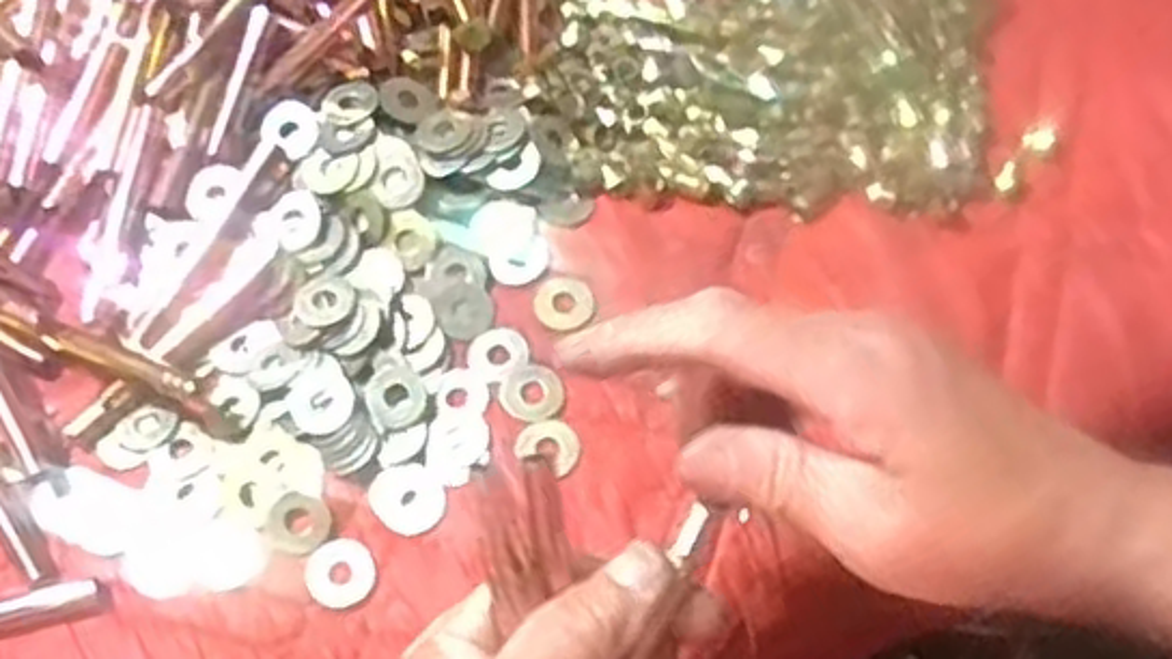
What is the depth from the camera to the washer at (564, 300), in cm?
44.4
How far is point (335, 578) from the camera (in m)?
0.40
